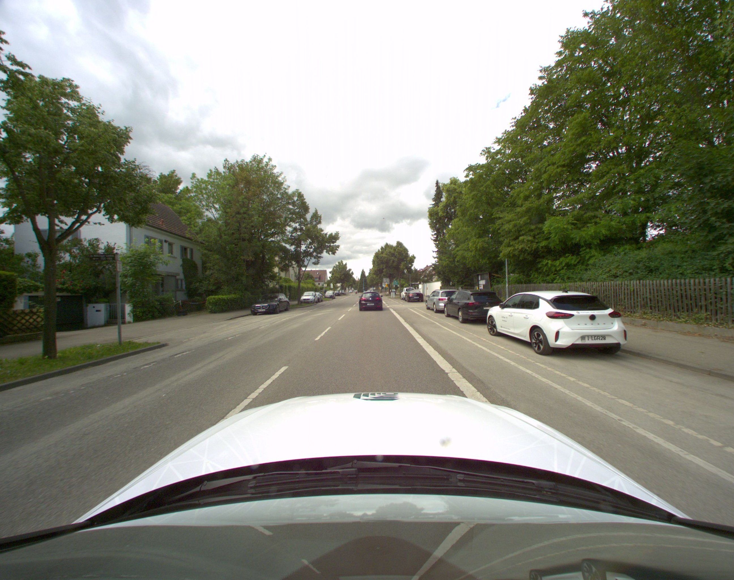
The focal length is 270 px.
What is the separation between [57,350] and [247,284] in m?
18.6

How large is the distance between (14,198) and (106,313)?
13472 mm

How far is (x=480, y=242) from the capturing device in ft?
60.8

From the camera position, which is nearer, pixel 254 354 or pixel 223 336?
pixel 254 354

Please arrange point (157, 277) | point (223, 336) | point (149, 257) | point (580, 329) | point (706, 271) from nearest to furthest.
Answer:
point (580, 329)
point (706, 271)
point (223, 336)
point (149, 257)
point (157, 277)

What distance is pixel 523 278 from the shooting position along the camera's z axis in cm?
1667

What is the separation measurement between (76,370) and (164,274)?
17.3 m

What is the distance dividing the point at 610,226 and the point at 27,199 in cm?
1861

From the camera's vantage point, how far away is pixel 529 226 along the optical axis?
1430 centimetres

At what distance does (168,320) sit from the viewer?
1566 centimetres

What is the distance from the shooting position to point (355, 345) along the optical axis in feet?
24.7

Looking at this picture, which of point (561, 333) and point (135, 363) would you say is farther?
point (135, 363)

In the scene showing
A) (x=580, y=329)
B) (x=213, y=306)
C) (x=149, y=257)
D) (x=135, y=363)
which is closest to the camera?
(x=580, y=329)

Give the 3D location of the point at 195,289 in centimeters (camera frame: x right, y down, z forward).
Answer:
(-1641, 11, 2556)

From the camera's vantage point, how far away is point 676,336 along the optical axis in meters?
7.05

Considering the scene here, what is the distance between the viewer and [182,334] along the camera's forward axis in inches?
435

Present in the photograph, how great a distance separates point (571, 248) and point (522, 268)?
358 centimetres

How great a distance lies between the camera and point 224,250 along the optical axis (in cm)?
2342

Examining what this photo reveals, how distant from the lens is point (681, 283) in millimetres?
7577

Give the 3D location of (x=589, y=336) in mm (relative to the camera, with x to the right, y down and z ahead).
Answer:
(4582, 1001, 5798)

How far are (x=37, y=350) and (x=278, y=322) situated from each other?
7.90 m

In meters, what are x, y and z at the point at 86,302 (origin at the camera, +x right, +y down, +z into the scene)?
(-17.26, 0.85, 16.58)

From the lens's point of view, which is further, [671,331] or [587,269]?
[587,269]
